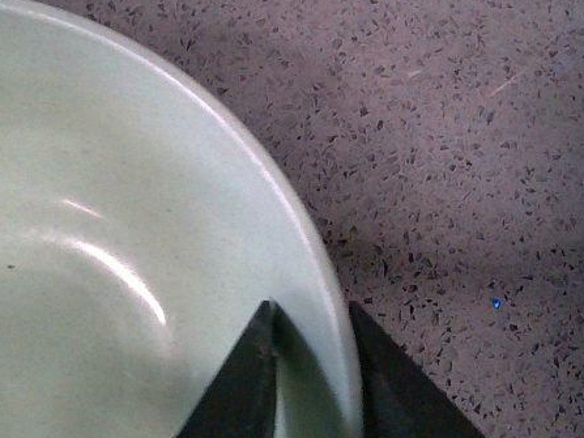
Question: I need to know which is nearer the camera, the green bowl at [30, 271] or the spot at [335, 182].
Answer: the green bowl at [30, 271]

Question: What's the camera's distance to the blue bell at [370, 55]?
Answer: not in view

